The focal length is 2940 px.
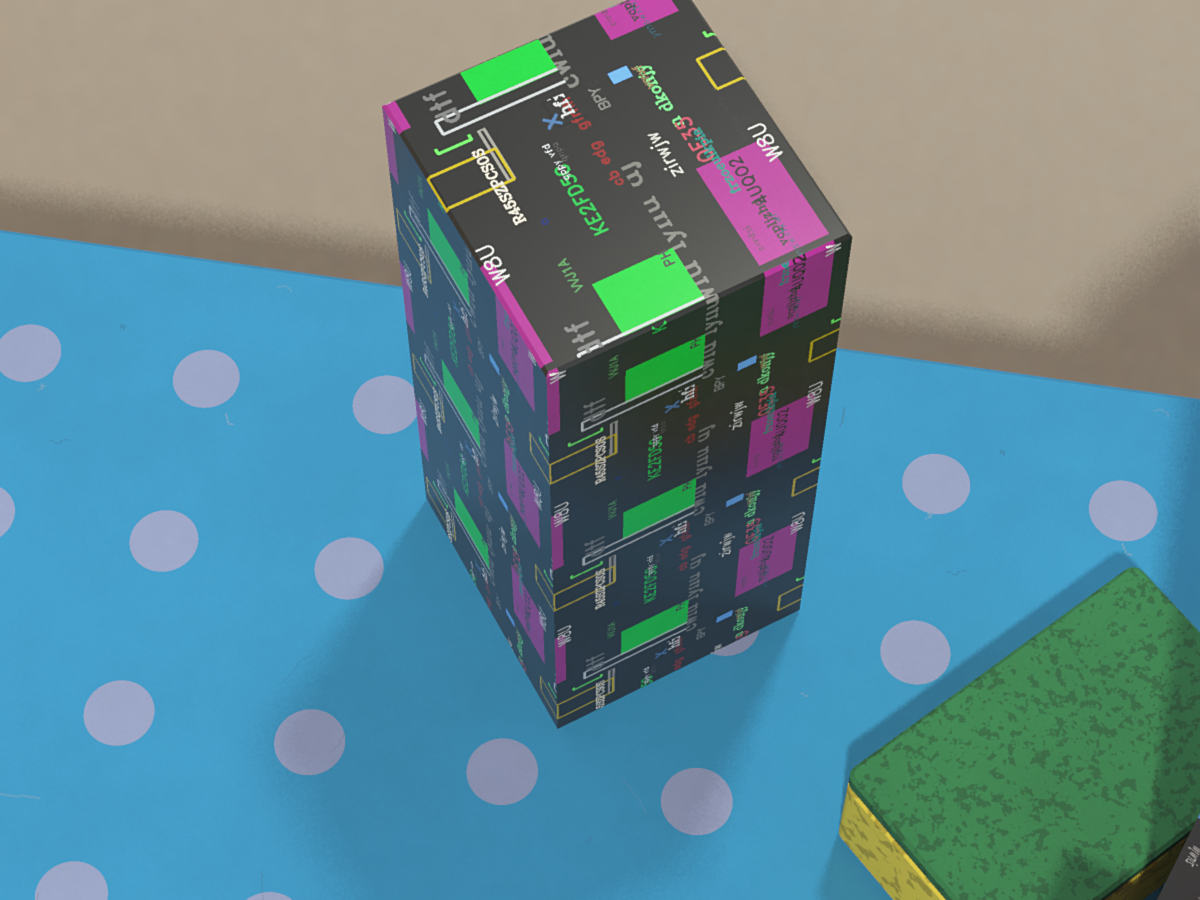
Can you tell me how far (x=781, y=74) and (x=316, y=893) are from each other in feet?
1.98

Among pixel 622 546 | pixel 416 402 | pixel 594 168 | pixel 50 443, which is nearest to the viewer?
pixel 594 168

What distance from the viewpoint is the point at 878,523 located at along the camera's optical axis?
2.552 ft

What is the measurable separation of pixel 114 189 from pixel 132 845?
0.73 m

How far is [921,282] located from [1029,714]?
68.2 centimetres

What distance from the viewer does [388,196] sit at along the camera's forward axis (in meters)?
1.38

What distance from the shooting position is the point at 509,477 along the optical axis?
0.67 m

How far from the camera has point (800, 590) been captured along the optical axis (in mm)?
754

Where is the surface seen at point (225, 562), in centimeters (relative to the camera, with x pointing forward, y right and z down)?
(77.2, -9.8, 3.0)

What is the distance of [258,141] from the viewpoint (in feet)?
4.46

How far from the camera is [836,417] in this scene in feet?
2.60

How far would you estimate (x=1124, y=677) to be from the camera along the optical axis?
71.3 cm

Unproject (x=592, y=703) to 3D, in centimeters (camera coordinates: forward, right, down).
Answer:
(74.7, -0.2, 6.4)

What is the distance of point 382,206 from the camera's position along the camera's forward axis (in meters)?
1.39

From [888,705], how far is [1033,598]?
5.0 centimetres

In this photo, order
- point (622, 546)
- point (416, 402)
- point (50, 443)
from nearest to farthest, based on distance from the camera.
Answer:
point (622, 546), point (416, 402), point (50, 443)

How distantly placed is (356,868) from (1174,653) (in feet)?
0.68

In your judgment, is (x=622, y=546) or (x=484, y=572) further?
(x=484, y=572)

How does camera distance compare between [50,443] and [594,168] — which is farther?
[50,443]

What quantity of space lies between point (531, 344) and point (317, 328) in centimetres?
22.3

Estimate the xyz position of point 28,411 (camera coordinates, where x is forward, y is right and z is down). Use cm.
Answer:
(79.4, -15.4, -1.0)

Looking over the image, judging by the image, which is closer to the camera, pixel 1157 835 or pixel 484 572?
pixel 1157 835

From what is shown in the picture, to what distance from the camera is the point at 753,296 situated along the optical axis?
0.60 m
